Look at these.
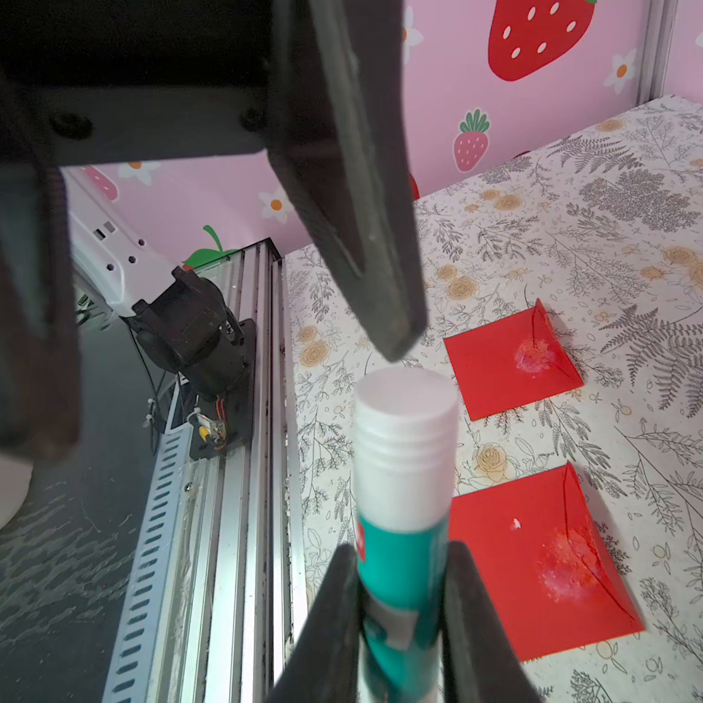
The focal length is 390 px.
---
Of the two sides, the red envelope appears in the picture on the right.
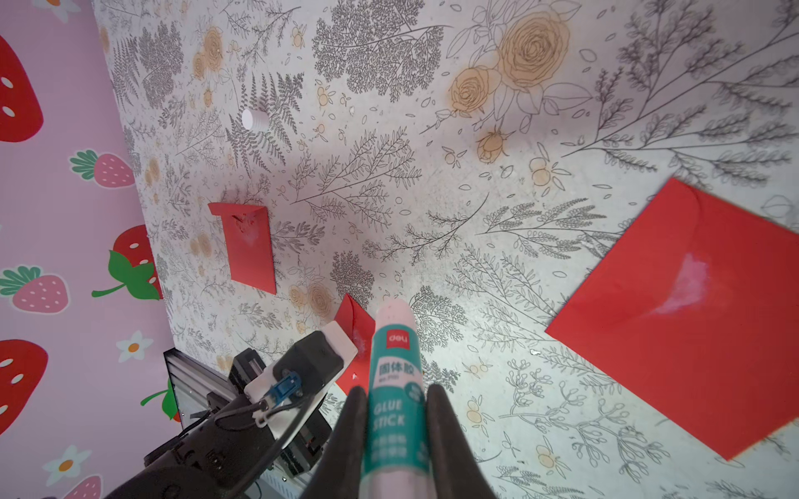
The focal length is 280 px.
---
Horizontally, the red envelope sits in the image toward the right.
